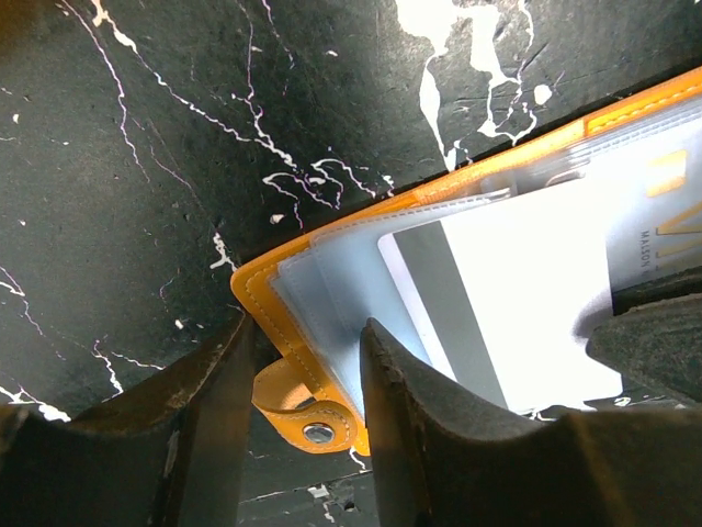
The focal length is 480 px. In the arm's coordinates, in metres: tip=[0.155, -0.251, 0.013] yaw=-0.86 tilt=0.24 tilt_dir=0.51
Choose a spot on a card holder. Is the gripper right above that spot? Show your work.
Card holder: pixel (284, 401)
Going straight down, the gripper lands at: (305, 324)
Gap right in the picture ~ -0.008 m
Gap up in the picture ~ -0.029 m
Picture right, in the arm's axes = (cos(yaw), sin(yaw)) = (cos(-0.86), sin(-0.86)) = (0.652, -0.758)
Picture up, in the arm's axes = (-sin(yaw), cos(yaw)) = (0.758, 0.652)
Move = gap right * picture right + gap up * picture up = -0.008 * (0.652, -0.758) + (-0.029) * (0.758, 0.652) = (-0.027, -0.013) m
Goal = tip + move = (0.155, -0.251) + (-0.027, -0.013) = (0.128, -0.264) m
Length of the move = sqrt((-0.027)**2 + (-0.013)**2) = 0.030 m
Lined up (within 0.02 m)? 0.030 >= 0.02, so no
